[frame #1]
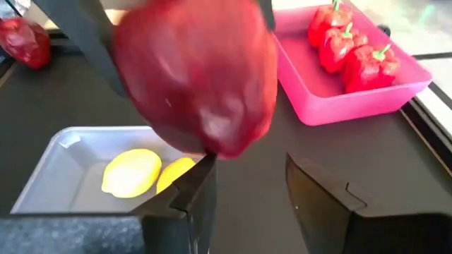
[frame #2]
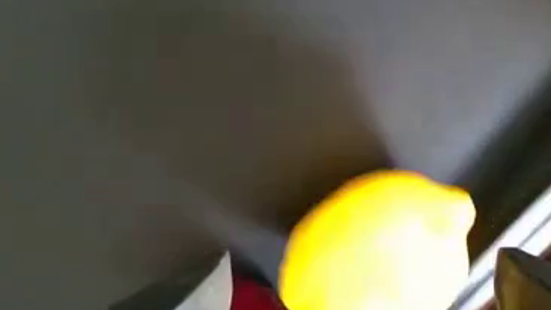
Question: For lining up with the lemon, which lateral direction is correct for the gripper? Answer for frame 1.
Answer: left

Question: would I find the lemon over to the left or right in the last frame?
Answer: right

